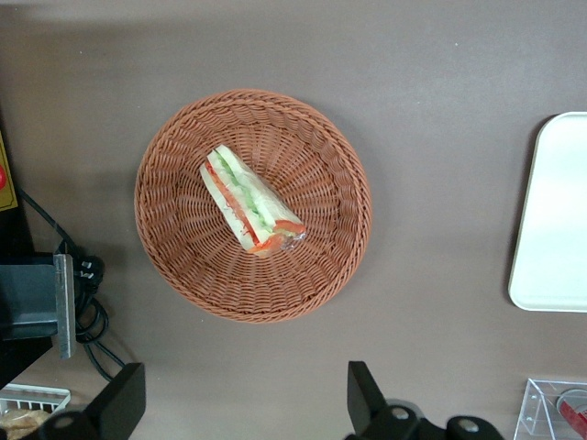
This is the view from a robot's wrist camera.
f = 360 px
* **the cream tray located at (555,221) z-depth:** 18.3 in
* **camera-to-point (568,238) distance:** 18.5 in
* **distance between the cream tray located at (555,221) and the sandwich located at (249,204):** 15.7 in
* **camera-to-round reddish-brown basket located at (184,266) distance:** 19.0 in
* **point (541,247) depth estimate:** 18.7 in
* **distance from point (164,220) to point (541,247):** 19.9 in
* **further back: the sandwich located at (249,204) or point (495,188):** Point (495,188)
